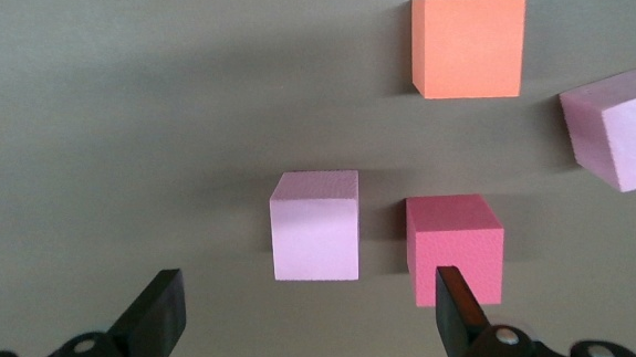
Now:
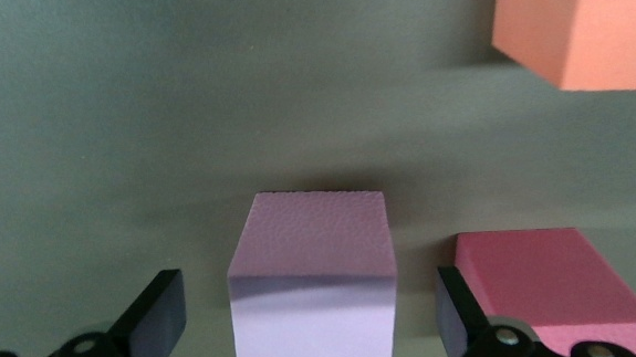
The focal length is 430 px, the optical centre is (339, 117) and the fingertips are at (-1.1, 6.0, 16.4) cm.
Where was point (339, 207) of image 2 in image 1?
[331, 176]
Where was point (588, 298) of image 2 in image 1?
[470, 221]
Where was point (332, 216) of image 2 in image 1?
[327, 179]
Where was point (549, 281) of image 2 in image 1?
[451, 215]
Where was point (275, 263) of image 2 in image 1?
[294, 195]
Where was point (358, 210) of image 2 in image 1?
[342, 177]
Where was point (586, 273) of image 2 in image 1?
[475, 212]
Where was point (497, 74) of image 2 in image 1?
[417, 98]
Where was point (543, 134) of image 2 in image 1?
[450, 133]
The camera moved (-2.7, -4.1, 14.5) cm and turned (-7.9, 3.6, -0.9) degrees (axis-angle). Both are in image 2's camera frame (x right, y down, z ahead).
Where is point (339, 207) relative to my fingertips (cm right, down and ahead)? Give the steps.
Same point in image 1: (331, 176)
Lens distortion: small
Corrected for the turn = (331, 176) rotated by (7.9, -3.6, 0.9) degrees = (304, 116)
Disparity in y = 116 − 207 = -91 px
Pixels from centre = 116 − 117 = -1 px
Depth = (focal length × move down − pixels from centre × move ahead) / disparity = (430 × (-4.1) − (-1) × 14.5) / (-91) = (-1763 − (-14.5)) / (-91) = -1748.5 / (-91) = 19.2 cm
Right of the camera = (x − centre x) × depth / focal length = (339 − 339) × 19.2 / 430 = 0.0 cm
Down from the camera = (y − centre y) × depth / focal length = (207 − 117) × 19.2 / 430 = 4.0 cm
Offset = (right, down, depth) − fingertips = (0.0, 4.0, 19.2) − (-1.1, 6.0, 16.4) = (1.1, -2.0, 2.8) cm
Between the fingers? no
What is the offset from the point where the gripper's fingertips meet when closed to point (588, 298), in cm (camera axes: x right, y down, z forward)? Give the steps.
Same point in image 1: (470, 221)
Lens distortion: small
Corrected for the turn = (470, 221) rotated by (7.9, -3.6, 0.9) degrees = (437, 160)
Disparity in x = 437 − 588 = -151 px
Pixels from centre = 437 − 339 = 98 px
Depth = (focal length × move right − pixels from centre × move ahead) / disparity = (430 × (-2.7) − 98 × 14.5) / (-151) = (-1161 − 1421) / (-151) = -2582 / (-151) = 17.1 cm
Right of the camera ≈ 10.1 cm
Down from the camera ≈ 7.3 cm
Offset = (right, down, depth) − fingertips = (10.1, 7.3, 17.1) − (-1.1, 6.0, 16.4) = (11.2, 1.3, 0.7) cm
Between the fingers? no
